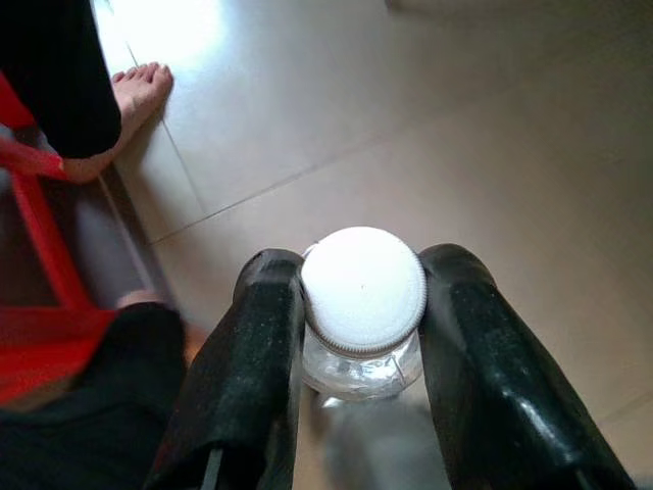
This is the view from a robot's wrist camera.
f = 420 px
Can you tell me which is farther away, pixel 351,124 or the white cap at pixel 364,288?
pixel 351,124
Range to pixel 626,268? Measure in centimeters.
76.7 cm
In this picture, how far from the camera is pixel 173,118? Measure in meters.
0.679 m
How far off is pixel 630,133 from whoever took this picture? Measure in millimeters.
792 mm
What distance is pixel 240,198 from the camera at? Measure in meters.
0.672 m
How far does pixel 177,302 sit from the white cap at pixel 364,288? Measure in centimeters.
60.9 cm
